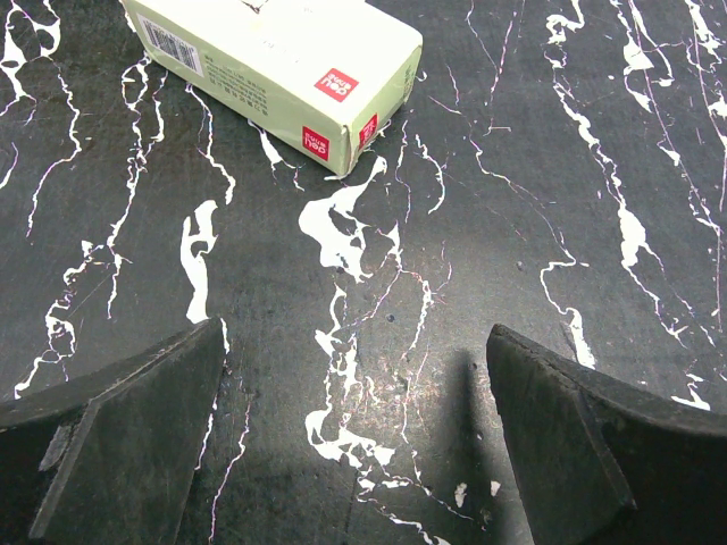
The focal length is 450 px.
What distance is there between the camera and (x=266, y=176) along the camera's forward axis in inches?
7.28

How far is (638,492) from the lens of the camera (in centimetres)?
6.7

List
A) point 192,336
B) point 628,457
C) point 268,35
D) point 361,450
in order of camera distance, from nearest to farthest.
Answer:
1. point 628,457
2. point 192,336
3. point 361,450
4. point 268,35

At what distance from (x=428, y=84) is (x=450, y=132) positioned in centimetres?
2.9

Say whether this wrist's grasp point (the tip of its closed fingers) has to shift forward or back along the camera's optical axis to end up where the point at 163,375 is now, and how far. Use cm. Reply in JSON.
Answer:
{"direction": "back", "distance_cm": 4.4}

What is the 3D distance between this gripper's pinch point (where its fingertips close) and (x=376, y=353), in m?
0.02

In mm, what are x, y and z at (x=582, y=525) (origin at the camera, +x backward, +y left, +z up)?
(-84, -44, -48)

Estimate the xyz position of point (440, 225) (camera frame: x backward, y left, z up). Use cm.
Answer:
(-18.2, -3.5, 2.1)

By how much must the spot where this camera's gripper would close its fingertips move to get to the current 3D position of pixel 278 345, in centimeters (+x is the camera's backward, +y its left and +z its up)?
(-0.9, 2.5, -0.6)

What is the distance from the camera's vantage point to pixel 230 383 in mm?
152

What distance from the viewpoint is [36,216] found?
0.17m

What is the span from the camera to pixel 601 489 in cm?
7.7

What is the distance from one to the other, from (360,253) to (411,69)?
0.08 m

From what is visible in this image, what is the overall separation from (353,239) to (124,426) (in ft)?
0.36

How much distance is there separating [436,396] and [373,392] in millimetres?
22

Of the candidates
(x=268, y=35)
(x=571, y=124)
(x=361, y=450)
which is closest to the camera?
(x=361, y=450)

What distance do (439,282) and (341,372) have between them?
5.1cm

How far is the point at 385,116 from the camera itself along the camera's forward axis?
0.606ft

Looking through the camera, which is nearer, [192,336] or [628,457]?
[628,457]

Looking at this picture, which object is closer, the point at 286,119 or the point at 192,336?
the point at 192,336

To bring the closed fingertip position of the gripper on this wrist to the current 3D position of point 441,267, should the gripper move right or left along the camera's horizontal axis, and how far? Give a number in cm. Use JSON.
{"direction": "right", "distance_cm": 3.5}

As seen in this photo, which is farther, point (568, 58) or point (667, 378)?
point (568, 58)

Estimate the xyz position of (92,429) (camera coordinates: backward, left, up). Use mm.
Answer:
(-77, 46, -27)

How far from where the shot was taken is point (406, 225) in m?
0.18

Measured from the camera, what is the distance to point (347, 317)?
16.4 centimetres

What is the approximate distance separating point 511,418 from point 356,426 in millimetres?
52

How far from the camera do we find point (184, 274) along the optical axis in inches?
6.54
